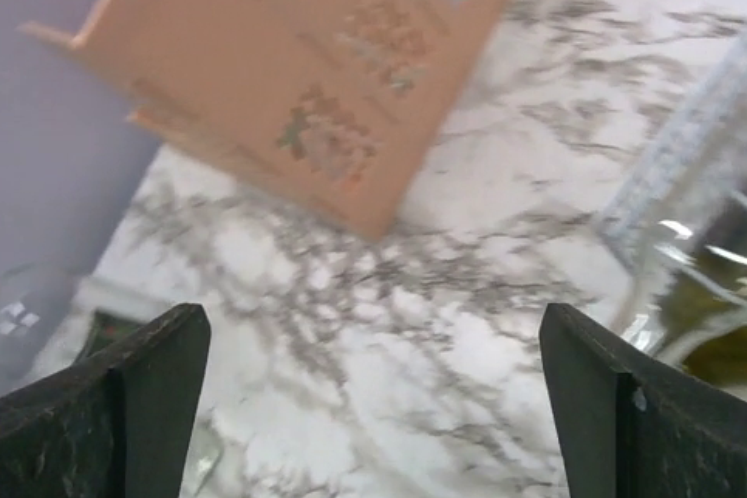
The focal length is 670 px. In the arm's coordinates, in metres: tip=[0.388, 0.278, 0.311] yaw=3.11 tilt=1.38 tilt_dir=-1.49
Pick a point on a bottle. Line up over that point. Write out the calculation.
Bottle: at (746, 251)
Spot straight below the gripper: (647, 474)
Gap right in the picture ≈ 0.075 m
Gap up in the picture ≈ 0.080 m
Picture right, in the arm's axes = (cos(yaw), sin(yaw)) = (cos(3.11), sin(3.11)) = (-1.000, 0.032)
Picture up, in the arm's axes = (-sin(yaw), cos(yaw)) = (-0.032, -1.000)
Move = gap right × picture right + gap up × picture up = 0.075 × (-1.000, 0.032) + 0.080 × (-0.032, -1.000) = (-0.078, -0.078) m
New position = tip + move = (0.388, 0.278) + (-0.078, -0.078) = (0.310, 0.200) m
Distance to move = √((-0.078)² + (-0.078)²) = 0.110 m
Lined up before moving (within 0.02 m)? 0.110 ≥ 0.02, so no
